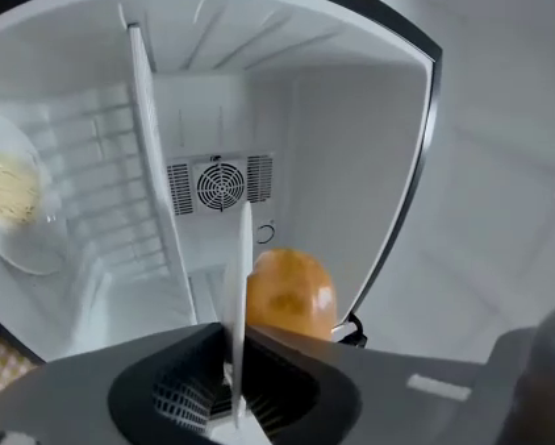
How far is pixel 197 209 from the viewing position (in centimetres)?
31.4

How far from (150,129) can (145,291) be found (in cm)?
31.6

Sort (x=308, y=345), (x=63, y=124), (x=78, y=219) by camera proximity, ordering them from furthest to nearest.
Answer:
(x=78, y=219), (x=63, y=124), (x=308, y=345)

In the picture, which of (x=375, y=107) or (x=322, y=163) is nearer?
(x=375, y=107)

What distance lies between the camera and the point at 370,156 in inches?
8.83

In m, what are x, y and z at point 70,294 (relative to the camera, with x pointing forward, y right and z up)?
(0.170, -0.277, -0.100)

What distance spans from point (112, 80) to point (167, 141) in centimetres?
11.1

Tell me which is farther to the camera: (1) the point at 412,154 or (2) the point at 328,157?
(2) the point at 328,157

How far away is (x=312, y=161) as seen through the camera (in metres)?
0.30

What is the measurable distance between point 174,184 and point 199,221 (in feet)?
0.26

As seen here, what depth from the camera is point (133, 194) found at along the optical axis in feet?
0.81

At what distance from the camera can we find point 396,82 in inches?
6.55

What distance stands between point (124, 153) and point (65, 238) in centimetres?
14.8

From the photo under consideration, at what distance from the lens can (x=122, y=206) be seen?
0.806 feet

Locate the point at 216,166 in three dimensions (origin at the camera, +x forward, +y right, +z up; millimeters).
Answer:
(294, -94, 89)

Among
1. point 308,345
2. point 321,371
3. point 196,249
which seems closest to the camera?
point 321,371

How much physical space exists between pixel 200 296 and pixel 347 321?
10.31 inches

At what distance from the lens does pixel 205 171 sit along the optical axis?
0.950 ft

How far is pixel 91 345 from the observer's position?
0.18 m

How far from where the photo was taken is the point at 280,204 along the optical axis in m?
0.40

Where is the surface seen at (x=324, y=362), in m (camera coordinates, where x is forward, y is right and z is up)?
(0.065, 0.019, -0.051)

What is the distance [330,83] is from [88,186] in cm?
35.9

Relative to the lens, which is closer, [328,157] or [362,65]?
[362,65]
